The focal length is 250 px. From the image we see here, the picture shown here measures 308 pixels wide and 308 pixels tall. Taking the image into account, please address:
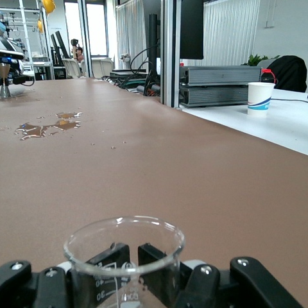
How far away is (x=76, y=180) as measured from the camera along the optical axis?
31.9 cm

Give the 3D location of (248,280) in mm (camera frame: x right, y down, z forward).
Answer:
(36, 48, 93)

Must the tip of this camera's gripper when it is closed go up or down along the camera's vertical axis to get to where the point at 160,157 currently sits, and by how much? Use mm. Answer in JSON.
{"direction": "up", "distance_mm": 55}

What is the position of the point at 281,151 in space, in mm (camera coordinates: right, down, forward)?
(211, -5, 411)

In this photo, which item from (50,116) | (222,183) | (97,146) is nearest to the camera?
(222,183)

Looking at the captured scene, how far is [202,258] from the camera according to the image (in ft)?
0.645

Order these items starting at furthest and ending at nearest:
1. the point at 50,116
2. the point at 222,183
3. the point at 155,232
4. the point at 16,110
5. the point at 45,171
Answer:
the point at 16,110, the point at 50,116, the point at 45,171, the point at 222,183, the point at 155,232

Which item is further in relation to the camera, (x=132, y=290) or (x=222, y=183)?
(x=222, y=183)

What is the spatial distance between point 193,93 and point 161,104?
0.105 meters

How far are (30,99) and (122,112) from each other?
0.428 meters

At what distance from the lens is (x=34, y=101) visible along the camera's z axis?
87.1cm

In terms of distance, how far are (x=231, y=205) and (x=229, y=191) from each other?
0.102 feet

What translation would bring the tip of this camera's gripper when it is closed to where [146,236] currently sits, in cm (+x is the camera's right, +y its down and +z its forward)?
(0.6, 0.8, 4.1)

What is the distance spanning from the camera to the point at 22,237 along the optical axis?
220mm

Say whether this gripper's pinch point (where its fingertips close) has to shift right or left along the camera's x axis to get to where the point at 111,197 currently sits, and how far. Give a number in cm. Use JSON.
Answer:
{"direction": "left", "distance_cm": 3.7}

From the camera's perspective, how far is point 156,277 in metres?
0.104

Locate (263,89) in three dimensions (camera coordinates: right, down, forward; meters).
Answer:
(0.291, -0.171, 0.658)

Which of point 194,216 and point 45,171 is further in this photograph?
point 45,171

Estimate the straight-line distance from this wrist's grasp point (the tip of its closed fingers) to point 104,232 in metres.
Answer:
0.053

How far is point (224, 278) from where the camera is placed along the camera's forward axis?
0.105 m

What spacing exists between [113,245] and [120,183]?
0.570 feet

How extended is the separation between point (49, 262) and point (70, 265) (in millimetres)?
91

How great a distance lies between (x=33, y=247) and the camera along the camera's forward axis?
0.209 meters

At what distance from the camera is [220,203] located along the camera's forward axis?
0.269m

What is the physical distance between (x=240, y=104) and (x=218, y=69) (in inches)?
5.81

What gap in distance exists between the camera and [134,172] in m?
0.340

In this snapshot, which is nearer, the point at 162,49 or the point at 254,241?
the point at 254,241
